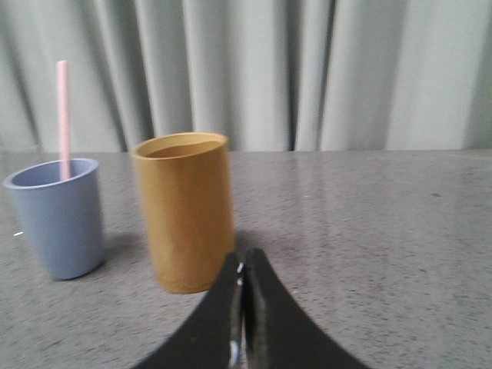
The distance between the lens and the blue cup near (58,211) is 34.0 cm.
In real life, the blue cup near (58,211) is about 11.8 cm long.
